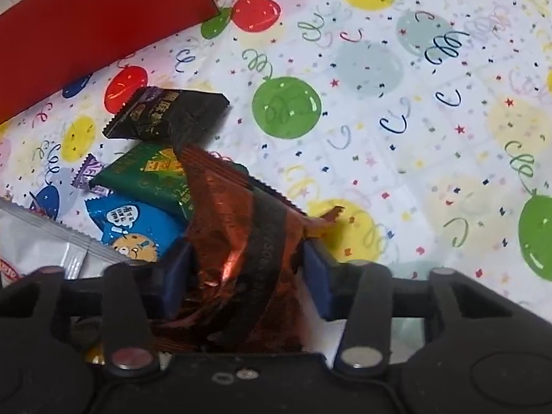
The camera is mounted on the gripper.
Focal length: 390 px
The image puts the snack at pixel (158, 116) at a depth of 23.5 cm.
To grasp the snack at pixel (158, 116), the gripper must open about 3.5 cm.
